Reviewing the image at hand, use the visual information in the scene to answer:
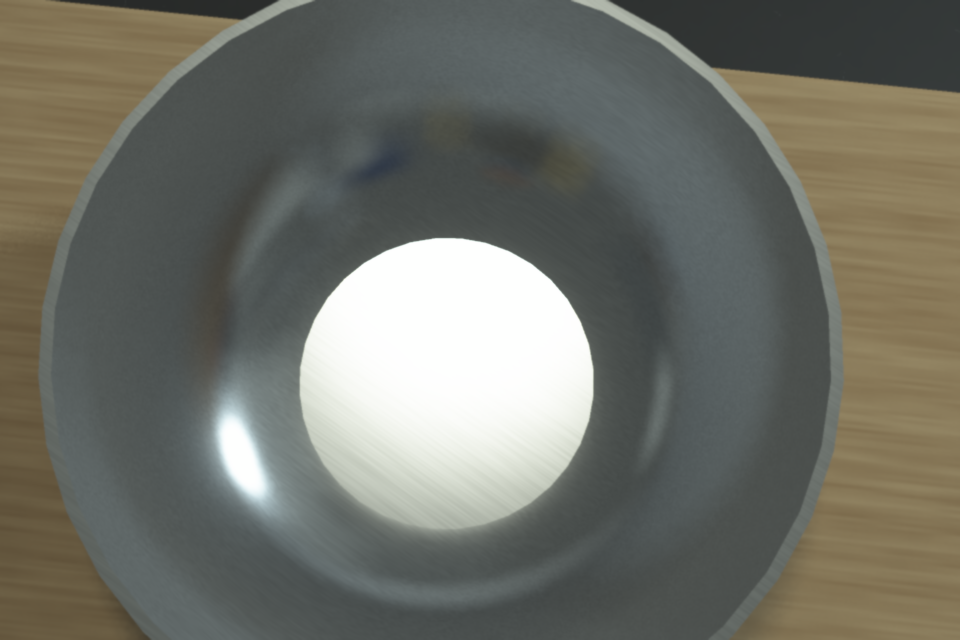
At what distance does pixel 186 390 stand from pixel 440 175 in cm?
9.0

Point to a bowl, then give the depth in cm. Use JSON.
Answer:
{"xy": [441, 334], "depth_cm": 44.3}

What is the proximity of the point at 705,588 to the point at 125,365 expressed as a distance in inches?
6.07

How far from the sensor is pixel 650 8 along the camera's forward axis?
1382mm

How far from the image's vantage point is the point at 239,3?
138.4cm

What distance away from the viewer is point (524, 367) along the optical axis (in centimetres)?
44.1

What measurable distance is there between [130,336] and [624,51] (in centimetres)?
14.4

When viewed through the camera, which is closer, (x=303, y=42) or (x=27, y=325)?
(x=303, y=42)

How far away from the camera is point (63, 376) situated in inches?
15.33

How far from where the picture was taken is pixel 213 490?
1.379 feet

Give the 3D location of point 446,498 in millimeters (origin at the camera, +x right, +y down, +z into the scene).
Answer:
(-9, 47, 434)

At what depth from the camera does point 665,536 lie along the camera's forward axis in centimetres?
41.4

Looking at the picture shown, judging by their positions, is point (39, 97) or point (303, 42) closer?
point (303, 42)

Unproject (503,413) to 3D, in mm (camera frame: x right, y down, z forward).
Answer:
(6, 25, 439)

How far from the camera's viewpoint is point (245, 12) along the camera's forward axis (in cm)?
138.3

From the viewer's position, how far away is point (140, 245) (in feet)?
1.356

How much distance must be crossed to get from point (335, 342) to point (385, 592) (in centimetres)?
6.9
